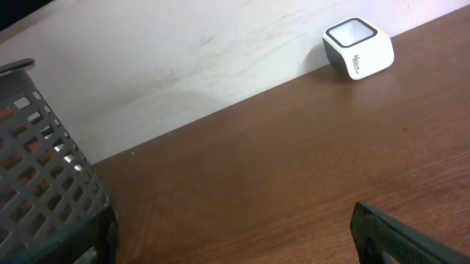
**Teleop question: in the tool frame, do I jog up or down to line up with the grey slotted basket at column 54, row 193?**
Down.

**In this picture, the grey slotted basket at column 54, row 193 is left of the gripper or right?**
Left.

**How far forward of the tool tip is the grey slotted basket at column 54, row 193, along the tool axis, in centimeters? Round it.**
17 centimeters.

